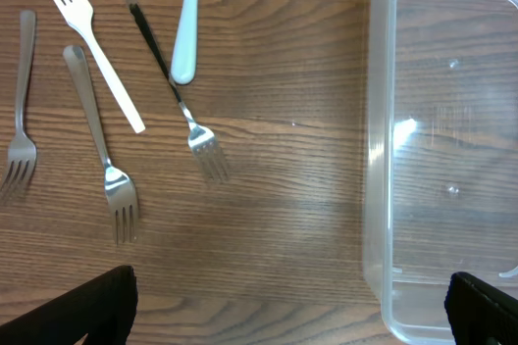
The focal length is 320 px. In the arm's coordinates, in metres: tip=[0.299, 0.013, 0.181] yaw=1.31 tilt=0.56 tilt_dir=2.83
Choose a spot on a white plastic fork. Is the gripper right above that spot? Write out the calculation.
White plastic fork: at (73, 13)
Going straight down, the gripper lands at: (285, 230)
Error right in the picture ≈ -0.201 m
Error up in the picture ≈ 0.197 m
Picture right, in the arm's axes = (cos(yaw), sin(yaw)) = (cos(1.31), sin(1.31)) = (0.258, 0.966)
Picture up, in the arm's axes = (-sin(yaw), cos(yaw)) = (-0.966, 0.258)
Move = error right · picture right + error up · picture up = -0.201 · (0.258, 0.966) + 0.197 · (-0.966, 0.258) = (-0.242, -0.143) m
Goal = tip + move = (0.299, 0.013) + (-0.242, -0.143) = (0.057, -0.130) m
Distance to move = √((-0.242)² + (-0.143)²) = 0.281 m
Lined up (within 0.02 m)? 0.281 ≥ 0.02, so no
